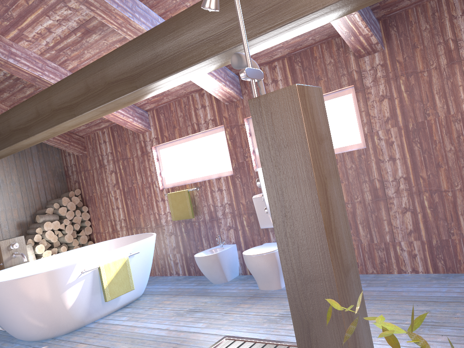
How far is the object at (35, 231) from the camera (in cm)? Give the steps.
Edge pixels: (27, 230), (42, 230)
True span ~ 23.2 cm
Span in the image = 42 - 27 = 15 px
Focal length ~ 400 px
Depth = focal length * true span / span in the image = 400 * 23.2 / 15 = 618.7 cm
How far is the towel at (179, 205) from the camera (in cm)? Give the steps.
Edge pixels: (177, 191), (183, 219)
True span ~ 36.2 cm
Span in the image = sqrt((183 - 177)**2 + (219 - 191)**2) = 29 px
Depth = focal length * true span / span in the image = 400 * 36.2 / 29 = 499.3 cm
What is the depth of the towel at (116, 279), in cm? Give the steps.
Edge pixels: (112, 261), (119, 295)
True span ~ 35.4 cm
Span in the image = sqrt((119 - 112)**2 + (295 - 261)**2) = 35 px
Depth = focal length * true span / span in the image = 400 * 35.4 / 35 = 404.6 cm
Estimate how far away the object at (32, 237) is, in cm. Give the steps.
Edge pixels: (24, 239), (42, 237)
True span ~ 25.1 cm
Span in the image = sqrt((42 - 24)**2 + (239 - 237)**2) = 18 px
Depth = focal length * true span / span in the image = 400 * 25.1 / 18 = 557.8 cm
